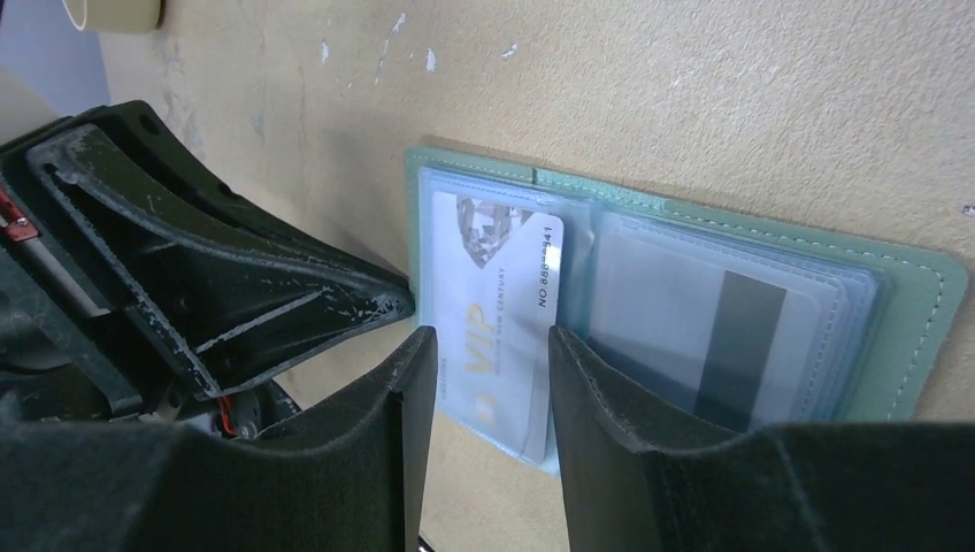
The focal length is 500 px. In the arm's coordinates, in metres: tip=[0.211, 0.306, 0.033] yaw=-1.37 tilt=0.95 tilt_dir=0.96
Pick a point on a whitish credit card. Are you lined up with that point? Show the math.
Whitish credit card: at (496, 240)
Where the gripper would land if it went straight down: (518, 325)
Error right in the picture ≈ -0.008 m
Error up in the picture ≈ 0.026 m
Picture right, in the arm's axes = (cos(yaw), sin(yaw)) = (cos(-1.37), sin(-1.37)) = (0.199, -0.980)
Picture up, in the arm's axes = (-sin(yaw), cos(yaw)) = (0.980, 0.199)
Move = error right × picture right + error up × picture up = -0.008 × (0.199, -0.980) + 0.026 × (0.980, 0.199) = (0.024, 0.013) m
Target = tip + move = (0.211, 0.306) + (0.024, 0.013) = (0.235, 0.319) m
Length of the move = √(0.024² + 0.013²) = 0.027 m
Lined up (within 0.02 m)? 0.027 ≥ 0.02, so no
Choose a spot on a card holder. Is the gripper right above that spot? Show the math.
Card holder: at (773, 321)
Where the gripper would land if it went straight down: (518, 325)
Error right in the picture ≈ 0.069 m
Error up in the picture ≈ 0.015 m
Picture right, in the arm's axes = (cos(yaw), sin(yaw)) = (cos(-1.37), sin(-1.37)) = (0.199, -0.980)
Picture up, in the arm's axes = (-sin(yaw), cos(yaw)) = (0.980, 0.199)
Move = error right × picture right + error up × picture up = 0.069 × (0.199, -0.980) + 0.015 × (0.980, 0.199) = (0.028, -0.065) m
Target = tip + move = (0.211, 0.306) + (0.028, -0.065) = (0.239, 0.241) m
Length of the move = √(0.028² + (-0.065)²) = 0.071 m
Lined up (within 0.02 m)? 0.071 ≥ 0.02, so no
